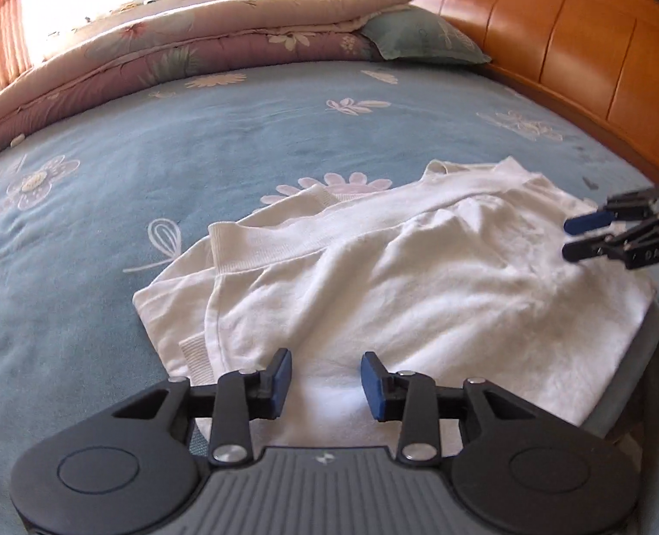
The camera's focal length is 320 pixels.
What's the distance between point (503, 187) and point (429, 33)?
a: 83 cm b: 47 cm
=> a
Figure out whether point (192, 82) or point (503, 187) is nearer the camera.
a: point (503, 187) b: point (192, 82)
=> a
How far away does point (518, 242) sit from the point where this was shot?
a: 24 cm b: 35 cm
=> a
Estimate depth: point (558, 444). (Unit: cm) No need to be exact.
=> 5 cm
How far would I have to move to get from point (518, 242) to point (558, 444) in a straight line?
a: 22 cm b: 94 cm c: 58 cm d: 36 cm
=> a
